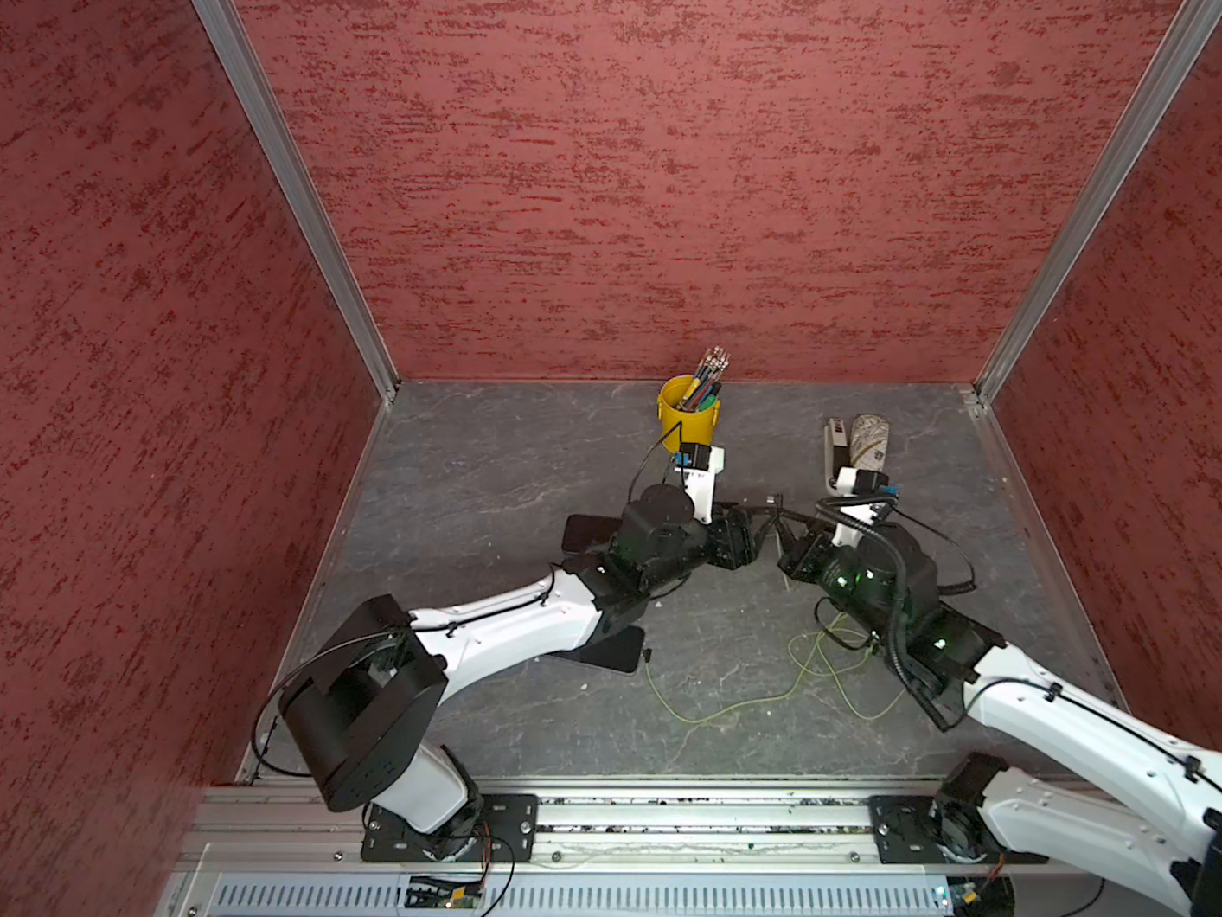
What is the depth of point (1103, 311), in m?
0.96
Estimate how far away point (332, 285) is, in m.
1.06
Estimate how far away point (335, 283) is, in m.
1.06
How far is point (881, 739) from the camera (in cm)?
83.0
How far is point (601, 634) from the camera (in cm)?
62.4
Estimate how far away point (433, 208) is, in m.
0.98
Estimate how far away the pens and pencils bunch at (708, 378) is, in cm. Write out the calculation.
Actual size ≈ 11.5 cm
Opposite edges: (694, 409), (721, 346)
Size in the image = sqrt((721 - 694)^2 + (409 - 346)^2) = 69 px
Focal length ≈ 630 px
Depth = focal length * actual size / size in the image = 630 * 11.5 / 69 = 105.0 cm
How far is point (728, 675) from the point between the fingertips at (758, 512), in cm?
25.2
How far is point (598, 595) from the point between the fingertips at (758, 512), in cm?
27.4
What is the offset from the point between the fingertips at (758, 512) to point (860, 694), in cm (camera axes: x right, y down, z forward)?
15.2, 26.0, 7.0
